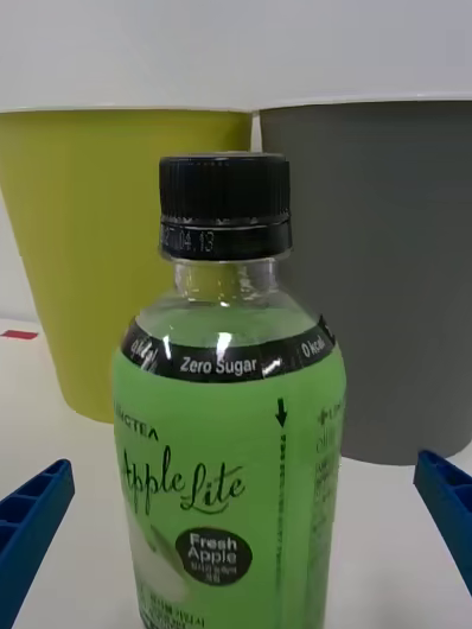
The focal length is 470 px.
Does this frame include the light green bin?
Yep

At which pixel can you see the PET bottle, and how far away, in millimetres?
(229, 475), 101mm

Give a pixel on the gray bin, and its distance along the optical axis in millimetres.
(419, 284), 261mm

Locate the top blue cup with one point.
Not in the image

